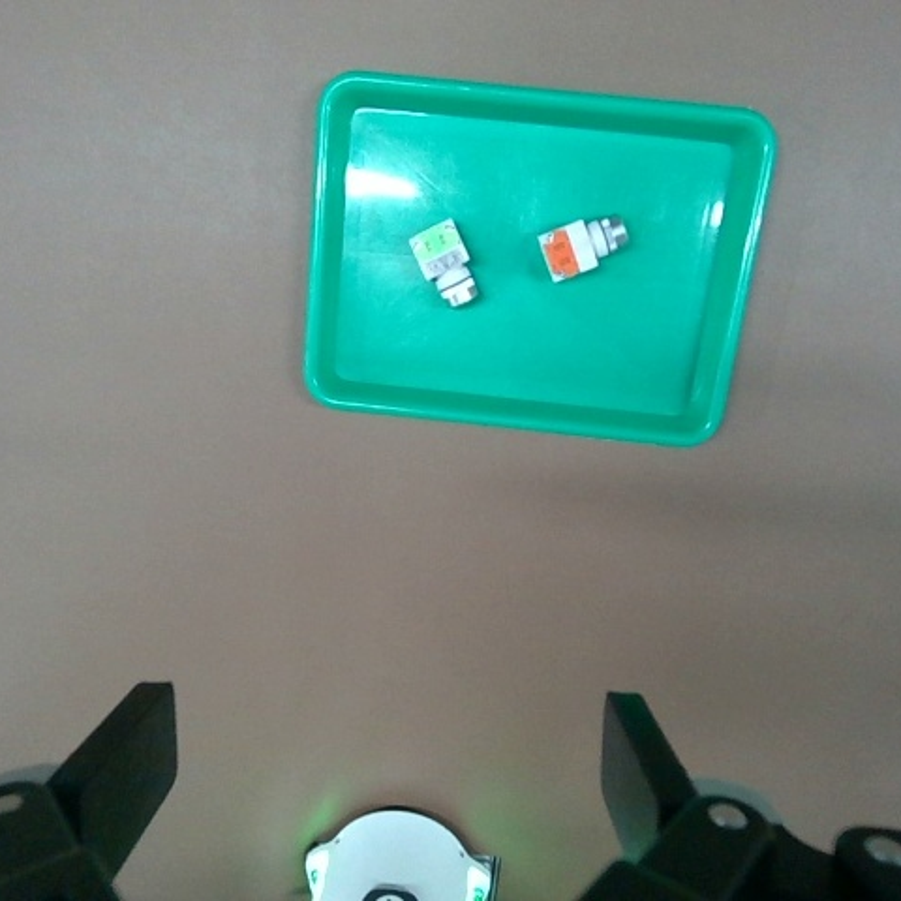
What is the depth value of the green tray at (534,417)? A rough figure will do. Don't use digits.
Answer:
Fifty-nine centimetres.
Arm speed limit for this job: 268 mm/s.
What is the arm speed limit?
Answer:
268 mm/s
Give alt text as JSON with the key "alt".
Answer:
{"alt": "Two small white parts with coloured labels in a green tray, seen from above with black gripper fingers at the bottom"}
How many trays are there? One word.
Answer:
One
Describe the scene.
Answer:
A rectangular green tray sits on a plain brownish surface, holding two small white parts with silvery ends, one marked with green and the other with orange. Black gripper fingers reach in from the bottom corners. Between them is a rounded white device with a green glow beside it.
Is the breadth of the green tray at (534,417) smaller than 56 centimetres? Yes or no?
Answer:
Yes.
